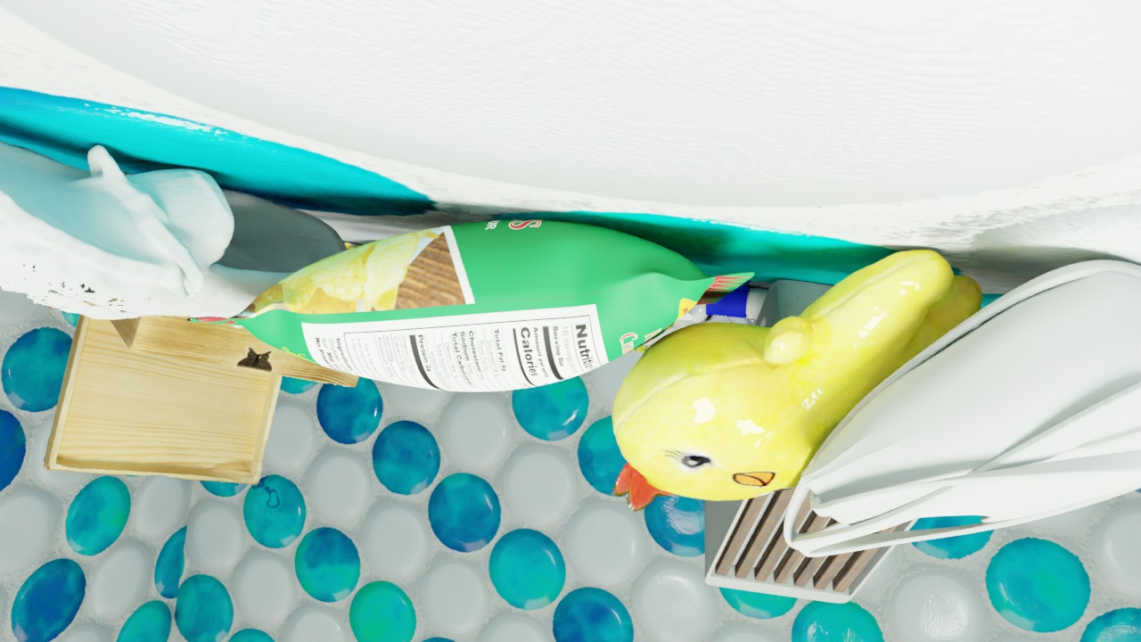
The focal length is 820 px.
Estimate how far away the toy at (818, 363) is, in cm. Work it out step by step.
Opposite edges: (613, 431), (981, 300)
Physical span: about 19.8 cm
Apparent span = sqrt((981 - 613)^2 + (431 - 300)^2) = 391 px
Distance = focal length * physical span / apparent span = 820 * 19.8 / 391 = 41.5 cm
